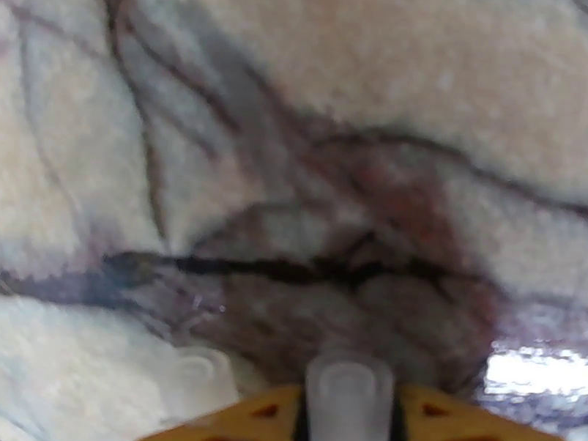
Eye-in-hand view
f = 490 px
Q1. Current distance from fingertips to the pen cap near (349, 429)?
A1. The fingertips are 0.016 metres from the pen cap near (349, 429).

